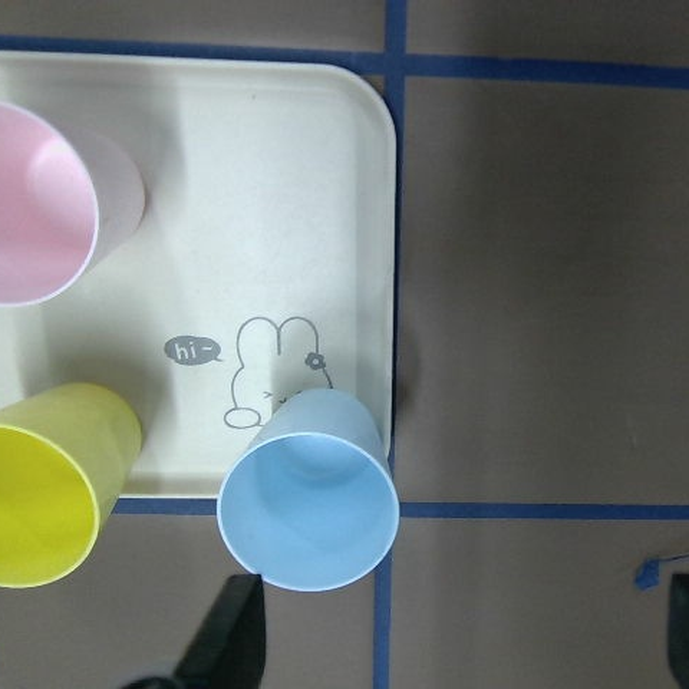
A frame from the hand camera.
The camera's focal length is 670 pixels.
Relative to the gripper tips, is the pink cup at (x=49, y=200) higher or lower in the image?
Higher.
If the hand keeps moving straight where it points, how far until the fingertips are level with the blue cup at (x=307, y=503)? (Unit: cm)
About 18.2 centimetres.
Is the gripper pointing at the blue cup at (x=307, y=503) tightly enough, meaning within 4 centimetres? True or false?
False.
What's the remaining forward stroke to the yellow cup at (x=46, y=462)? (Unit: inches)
About 6.6 inches.
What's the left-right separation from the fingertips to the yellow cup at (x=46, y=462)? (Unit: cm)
Left 20.1 centimetres.
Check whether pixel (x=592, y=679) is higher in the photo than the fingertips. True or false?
False.
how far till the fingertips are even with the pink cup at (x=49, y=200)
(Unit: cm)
About 16.3 centimetres.
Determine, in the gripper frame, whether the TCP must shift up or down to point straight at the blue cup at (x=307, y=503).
Down.
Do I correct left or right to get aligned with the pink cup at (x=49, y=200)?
Left.
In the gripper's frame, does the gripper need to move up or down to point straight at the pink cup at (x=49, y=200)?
Up.
